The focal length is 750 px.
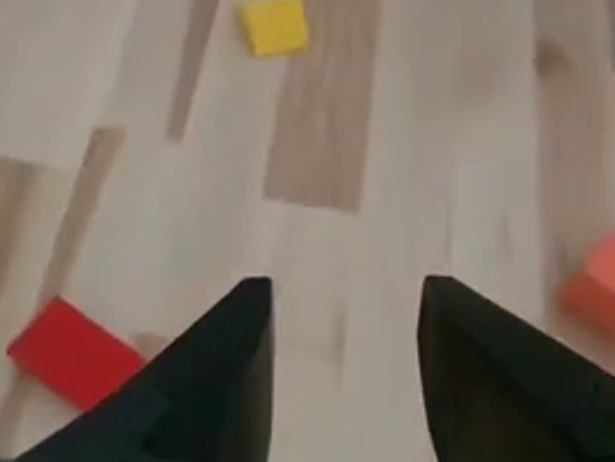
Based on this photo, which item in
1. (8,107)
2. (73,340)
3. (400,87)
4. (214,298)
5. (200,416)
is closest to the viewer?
(200,416)

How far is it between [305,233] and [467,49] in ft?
0.489

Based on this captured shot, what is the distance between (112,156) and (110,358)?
0.351 feet

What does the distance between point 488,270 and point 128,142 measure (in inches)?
7.13

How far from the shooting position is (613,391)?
73 mm

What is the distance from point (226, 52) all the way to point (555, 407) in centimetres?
35.2

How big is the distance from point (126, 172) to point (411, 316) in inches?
5.85

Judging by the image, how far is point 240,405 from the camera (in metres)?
0.074

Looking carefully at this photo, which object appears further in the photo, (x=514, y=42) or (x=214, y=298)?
(x=514, y=42)

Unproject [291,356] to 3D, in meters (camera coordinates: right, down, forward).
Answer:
(-0.007, 0.052, 0.322)

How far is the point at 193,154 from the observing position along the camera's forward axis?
1.196 ft

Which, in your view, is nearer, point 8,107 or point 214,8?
point 8,107

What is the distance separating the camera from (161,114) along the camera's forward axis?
373 mm

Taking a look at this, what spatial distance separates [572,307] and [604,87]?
13.7cm

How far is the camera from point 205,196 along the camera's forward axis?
35.4cm

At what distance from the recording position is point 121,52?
15.33 inches

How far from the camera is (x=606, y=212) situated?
372 mm

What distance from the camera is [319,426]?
0.310 meters

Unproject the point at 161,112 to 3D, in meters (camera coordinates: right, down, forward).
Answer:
(-0.074, -0.060, 0.374)

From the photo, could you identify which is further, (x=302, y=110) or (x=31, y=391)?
(x=302, y=110)

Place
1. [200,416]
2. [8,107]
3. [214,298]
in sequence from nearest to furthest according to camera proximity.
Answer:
[200,416] < [214,298] < [8,107]

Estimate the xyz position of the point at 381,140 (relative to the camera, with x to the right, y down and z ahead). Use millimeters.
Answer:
(37, -46, 379)

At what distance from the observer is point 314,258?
1.131ft
